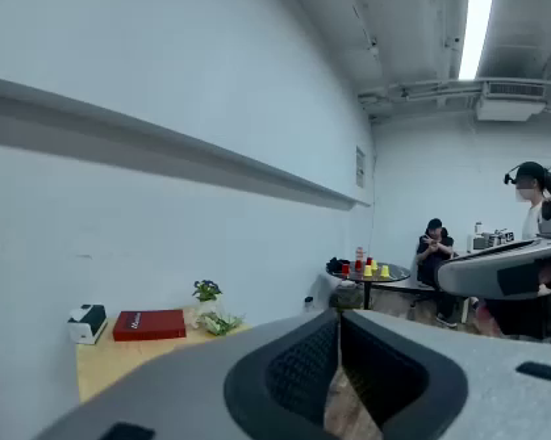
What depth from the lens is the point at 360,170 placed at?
2.492m

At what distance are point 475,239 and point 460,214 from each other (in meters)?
0.444

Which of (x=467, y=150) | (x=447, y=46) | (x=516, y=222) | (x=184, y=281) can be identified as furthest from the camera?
(x=467, y=150)

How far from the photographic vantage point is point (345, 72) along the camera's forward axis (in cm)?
206.0

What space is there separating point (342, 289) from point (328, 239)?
2.055 feet

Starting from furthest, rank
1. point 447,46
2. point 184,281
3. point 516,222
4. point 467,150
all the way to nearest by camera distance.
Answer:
point 467,150
point 516,222
point 447,46
point 184,281

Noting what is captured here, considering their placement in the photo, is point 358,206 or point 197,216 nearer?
point 197,216

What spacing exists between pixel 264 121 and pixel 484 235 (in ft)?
9.866

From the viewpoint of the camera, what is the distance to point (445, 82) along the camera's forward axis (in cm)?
159.1

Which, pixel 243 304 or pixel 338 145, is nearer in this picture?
pixel 243 304

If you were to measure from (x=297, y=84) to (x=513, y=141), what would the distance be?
132.54 inches

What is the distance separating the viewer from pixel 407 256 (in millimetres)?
2543

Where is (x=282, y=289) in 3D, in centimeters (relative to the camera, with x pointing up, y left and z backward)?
(-53.3, -3.6, -150.0)

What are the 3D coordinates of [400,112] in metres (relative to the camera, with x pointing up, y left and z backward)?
(1.847, -1.983, -2.604)

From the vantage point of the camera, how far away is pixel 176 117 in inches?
29.57

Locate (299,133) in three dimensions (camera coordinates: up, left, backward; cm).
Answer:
(63.5, -15.2, -138.1)

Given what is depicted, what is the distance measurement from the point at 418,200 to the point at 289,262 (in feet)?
7.609

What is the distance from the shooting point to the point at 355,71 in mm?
2003

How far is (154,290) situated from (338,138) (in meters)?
1.969

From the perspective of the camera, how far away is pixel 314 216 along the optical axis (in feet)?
6.107

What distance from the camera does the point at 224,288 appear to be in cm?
112.0

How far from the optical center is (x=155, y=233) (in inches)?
34.02

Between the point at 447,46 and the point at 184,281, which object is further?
the point at 447,46
